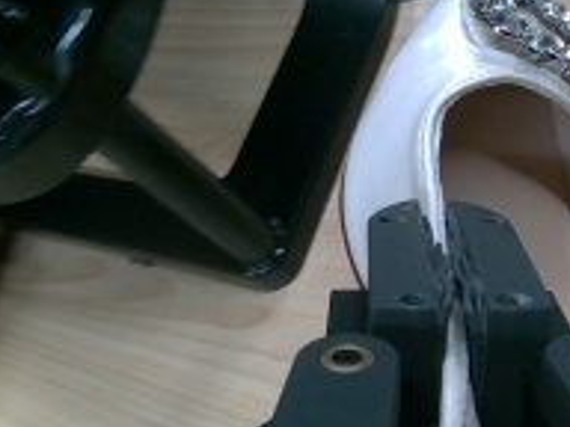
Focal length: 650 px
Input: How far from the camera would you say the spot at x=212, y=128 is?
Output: Approx. 284 mm.
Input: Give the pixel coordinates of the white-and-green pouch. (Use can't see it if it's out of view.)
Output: can't see it
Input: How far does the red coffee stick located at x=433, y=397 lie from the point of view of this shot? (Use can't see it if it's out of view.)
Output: can't see it
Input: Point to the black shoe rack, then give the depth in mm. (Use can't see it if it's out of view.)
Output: x=51, y=13, 149 mm
